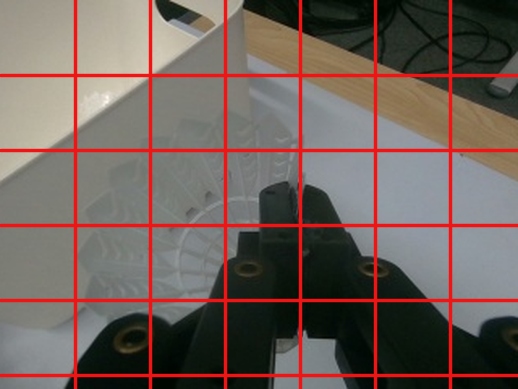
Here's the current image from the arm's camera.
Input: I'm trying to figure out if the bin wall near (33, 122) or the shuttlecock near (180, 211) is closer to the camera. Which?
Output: The shuttlecock is closer.
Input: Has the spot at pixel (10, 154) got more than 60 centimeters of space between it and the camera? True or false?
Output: False.
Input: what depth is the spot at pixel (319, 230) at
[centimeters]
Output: I'd say 8.4 centimeters.
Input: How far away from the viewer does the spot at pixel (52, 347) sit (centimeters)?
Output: Around 25.2 centimeters.
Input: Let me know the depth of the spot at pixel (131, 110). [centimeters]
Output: About 18.6 centimeters.
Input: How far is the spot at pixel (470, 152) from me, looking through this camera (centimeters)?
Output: Around 34.9 centimeters.
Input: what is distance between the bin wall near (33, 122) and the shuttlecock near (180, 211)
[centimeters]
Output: Somewhere around 25.2 centimeters.
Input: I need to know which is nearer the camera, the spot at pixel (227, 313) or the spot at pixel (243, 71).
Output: The spot at pixel (227, 313) is closer to the camera.
